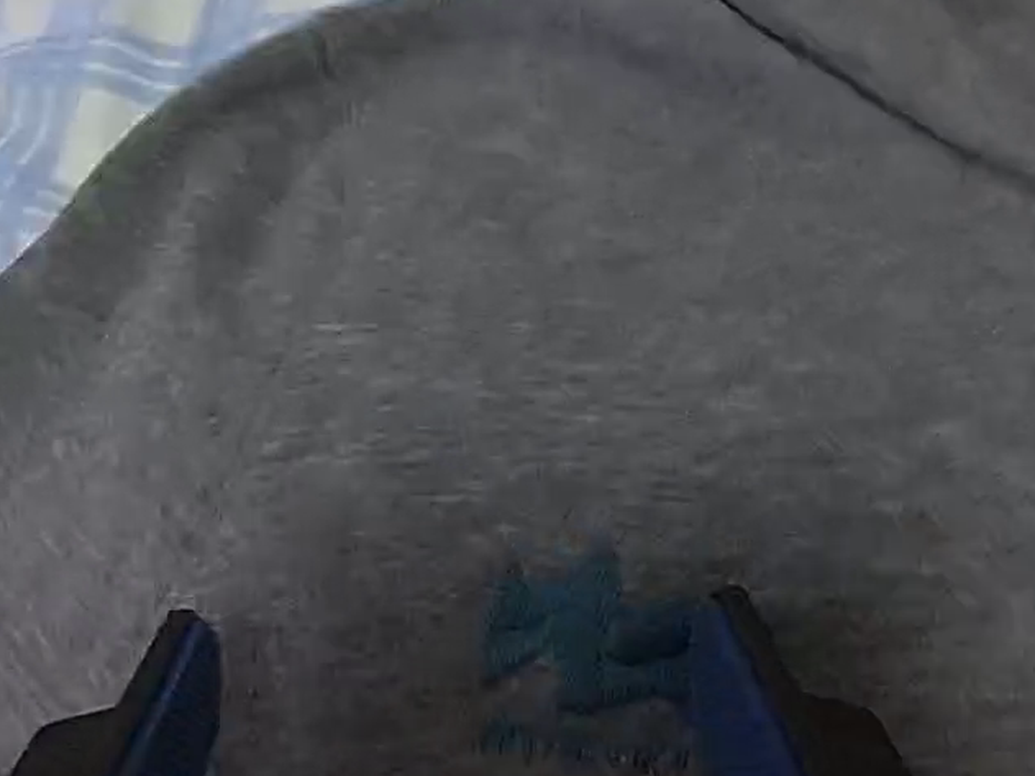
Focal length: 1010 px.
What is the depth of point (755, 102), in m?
0.164
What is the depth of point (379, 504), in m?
0.144
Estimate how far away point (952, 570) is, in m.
0.111
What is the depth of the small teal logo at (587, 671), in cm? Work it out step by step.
Physical size ~ 2.7 cm
Opposite edges: (584, 763), (592, 551)
Size in the image = sqrt((592 - 584)**2 + (763 - 551)**2) = 212 px
Distance from the camera = focal length * physical size / size in the image = 1010 * 2.7 / 212 = 12.9 cm
